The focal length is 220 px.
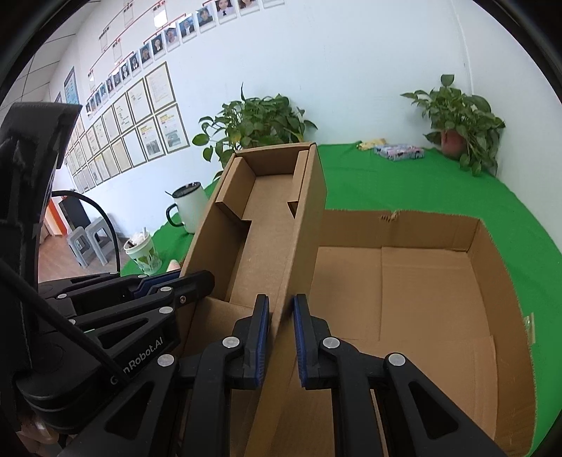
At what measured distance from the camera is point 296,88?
0.821 m

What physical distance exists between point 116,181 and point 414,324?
2.497 meters

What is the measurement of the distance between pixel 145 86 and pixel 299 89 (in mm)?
1105

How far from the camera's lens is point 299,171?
157 mm

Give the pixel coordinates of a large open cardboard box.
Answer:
[488,266]

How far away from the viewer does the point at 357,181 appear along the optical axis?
56.7cm

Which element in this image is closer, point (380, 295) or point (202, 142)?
point (380, 295)

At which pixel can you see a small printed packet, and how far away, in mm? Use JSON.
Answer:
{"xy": [398, 152], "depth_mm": 659}

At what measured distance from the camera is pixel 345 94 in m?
0.775

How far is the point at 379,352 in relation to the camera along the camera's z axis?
0.660 feet

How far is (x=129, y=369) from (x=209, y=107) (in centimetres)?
129.4

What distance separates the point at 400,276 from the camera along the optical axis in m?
0.272

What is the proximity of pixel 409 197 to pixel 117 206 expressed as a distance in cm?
267.2

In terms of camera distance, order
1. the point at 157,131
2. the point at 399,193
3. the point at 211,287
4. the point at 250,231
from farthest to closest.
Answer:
the point at 157,131 → the point at 399,193 → the point at 250,231 → the point at 211,287

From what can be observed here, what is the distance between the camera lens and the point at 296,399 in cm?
18.1

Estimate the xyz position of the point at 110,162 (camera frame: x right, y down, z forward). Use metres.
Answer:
(-1.724, -0.818, 1.545)

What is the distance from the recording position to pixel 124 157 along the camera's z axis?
4.713ft

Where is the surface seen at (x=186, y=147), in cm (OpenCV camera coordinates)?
(-62.1, -63.0, 120.9)

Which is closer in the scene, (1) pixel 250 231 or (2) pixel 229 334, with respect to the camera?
(2) pixel 229 334
